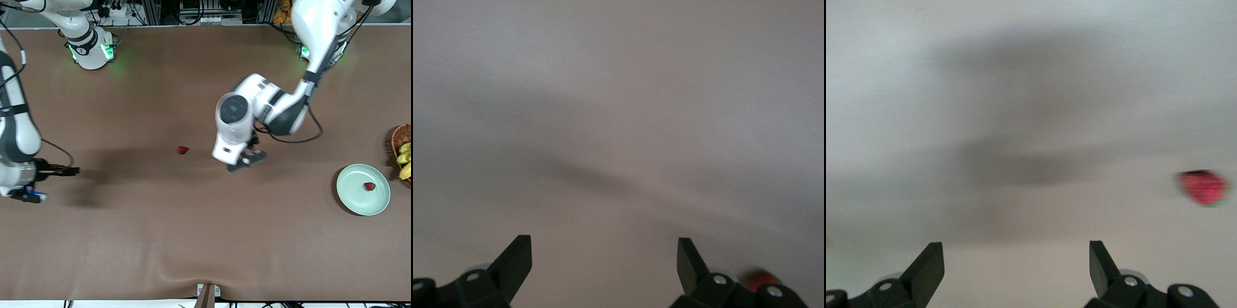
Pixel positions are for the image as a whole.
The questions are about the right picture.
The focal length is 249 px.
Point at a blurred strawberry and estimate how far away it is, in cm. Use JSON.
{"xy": [1204, 187], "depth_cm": 22.4}
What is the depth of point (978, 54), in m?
0.22
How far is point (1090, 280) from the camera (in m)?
0.33
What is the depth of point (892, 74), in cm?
24.1
